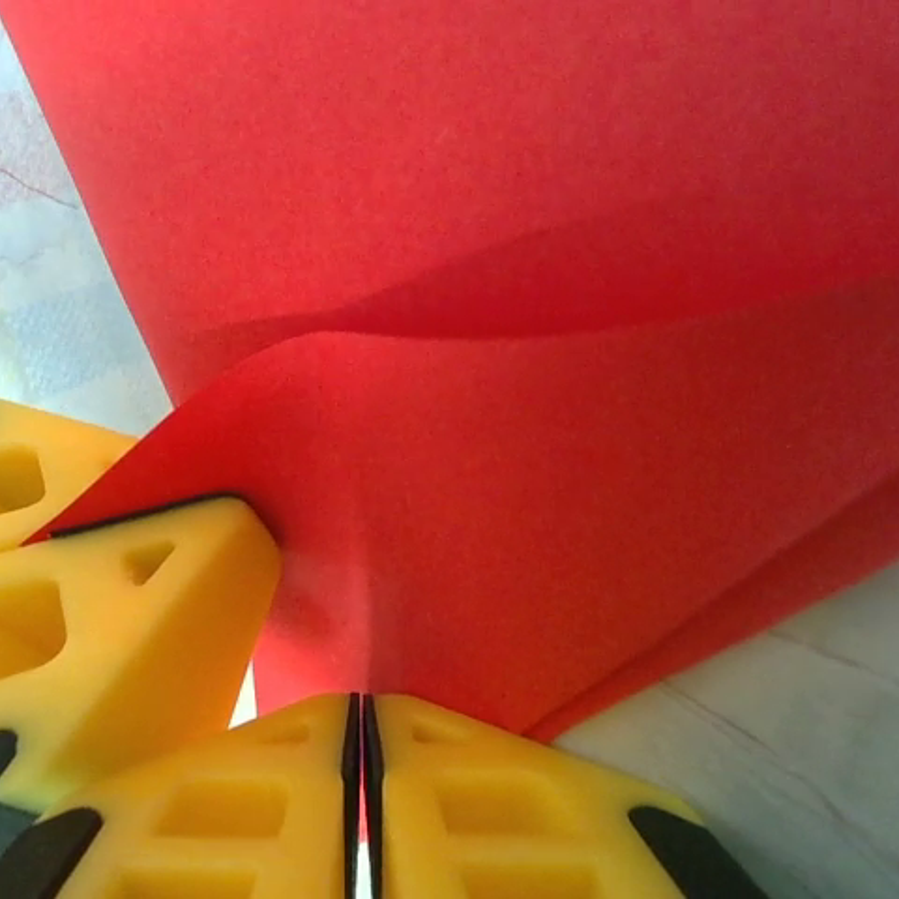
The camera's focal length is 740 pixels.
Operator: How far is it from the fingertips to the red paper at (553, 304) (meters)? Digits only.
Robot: 0.063
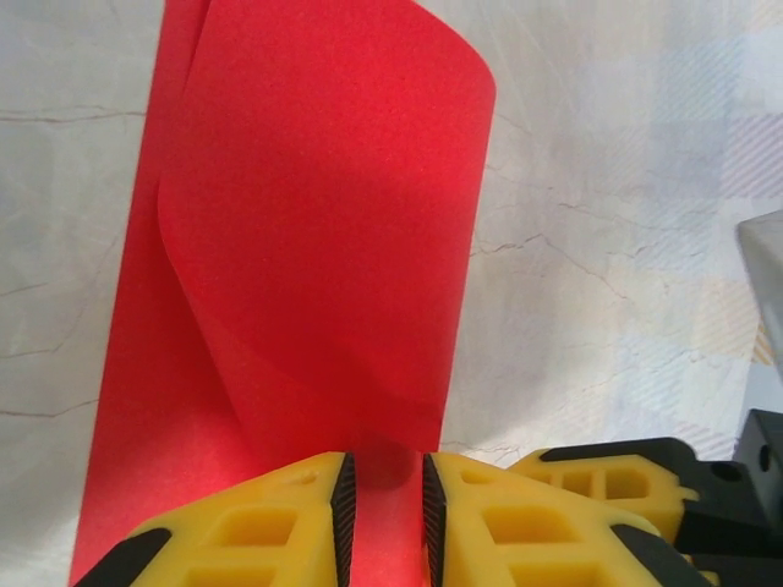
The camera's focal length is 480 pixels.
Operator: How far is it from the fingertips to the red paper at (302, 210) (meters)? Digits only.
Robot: 0.061
